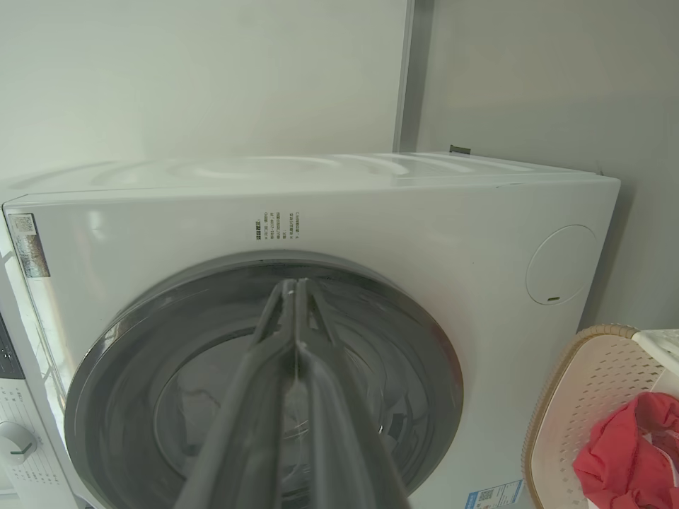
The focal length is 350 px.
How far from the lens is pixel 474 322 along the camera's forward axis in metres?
0.47

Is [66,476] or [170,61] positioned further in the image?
[170,61]

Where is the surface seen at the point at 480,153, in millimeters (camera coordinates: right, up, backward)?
(298, 215, -777)

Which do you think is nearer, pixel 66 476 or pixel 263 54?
pixel 66 476

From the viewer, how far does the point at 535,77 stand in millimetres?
634

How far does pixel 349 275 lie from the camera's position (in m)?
0.39

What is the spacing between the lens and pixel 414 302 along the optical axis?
42.3 cm

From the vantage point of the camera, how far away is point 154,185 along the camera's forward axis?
0.38 metres

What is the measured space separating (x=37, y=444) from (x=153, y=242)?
35.0 cm

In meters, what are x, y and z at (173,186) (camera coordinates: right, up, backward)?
(-0.183, 0.075, -0.375)

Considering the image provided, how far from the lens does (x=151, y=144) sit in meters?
0.84

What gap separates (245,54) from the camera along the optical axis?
83.9 cm

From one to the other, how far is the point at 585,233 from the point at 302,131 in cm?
67.9

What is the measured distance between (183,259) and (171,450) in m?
0.28

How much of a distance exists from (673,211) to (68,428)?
0.76 m

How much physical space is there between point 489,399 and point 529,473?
10.5 cm

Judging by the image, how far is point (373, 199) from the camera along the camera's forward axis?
40.0 cm

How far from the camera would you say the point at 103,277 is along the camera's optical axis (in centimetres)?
35.5

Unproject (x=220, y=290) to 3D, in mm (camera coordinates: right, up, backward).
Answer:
(-130, -39, -367)

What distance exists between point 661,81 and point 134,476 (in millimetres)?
824

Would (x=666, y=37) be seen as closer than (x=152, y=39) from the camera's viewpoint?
Yes
